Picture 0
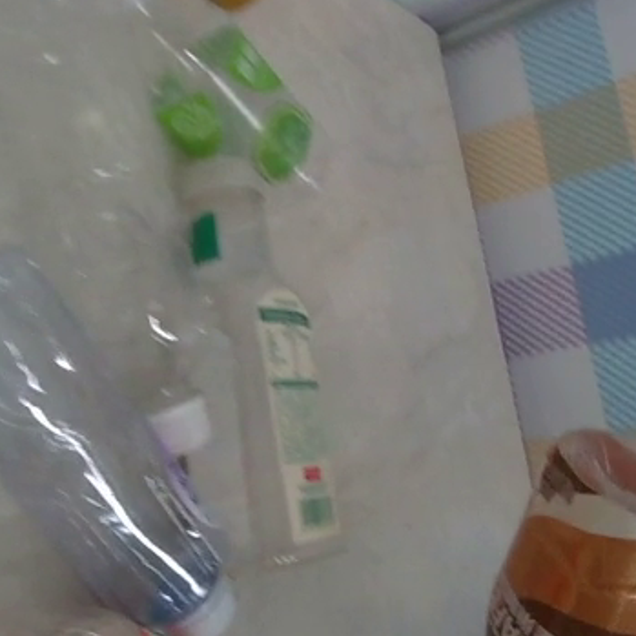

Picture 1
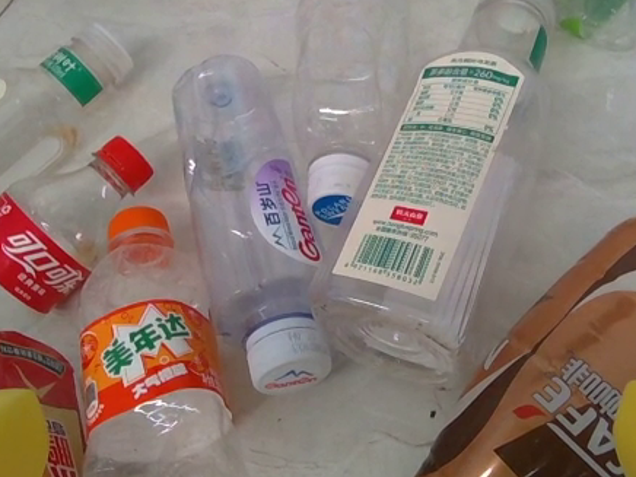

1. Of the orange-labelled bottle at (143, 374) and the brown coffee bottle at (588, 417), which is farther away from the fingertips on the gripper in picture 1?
orange-labelled bottle
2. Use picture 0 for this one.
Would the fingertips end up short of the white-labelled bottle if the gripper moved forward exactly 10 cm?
Yep.
